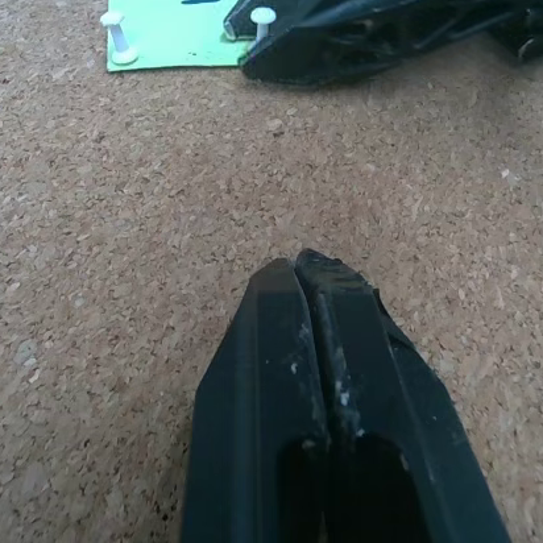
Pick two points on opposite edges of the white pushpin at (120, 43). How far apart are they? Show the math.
Actual size ≈ 1.4 cm
Endpoints: (108, 12), (128, 63)
Apparent size = √((128 - 108)² + (63 - 12)²) = 55 px
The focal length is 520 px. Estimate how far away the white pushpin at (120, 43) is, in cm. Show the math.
Depth = focal length × actual size / apparent size = 520 × 1.4 / 55 = 13.2 cm
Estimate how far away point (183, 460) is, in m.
0.086
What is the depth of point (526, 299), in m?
0.107
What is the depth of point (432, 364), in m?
0.098
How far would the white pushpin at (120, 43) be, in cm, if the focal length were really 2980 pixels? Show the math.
Depth = focal length × actual size / apparent size = 2980 × 1.4 / 55 = 75.9 cm
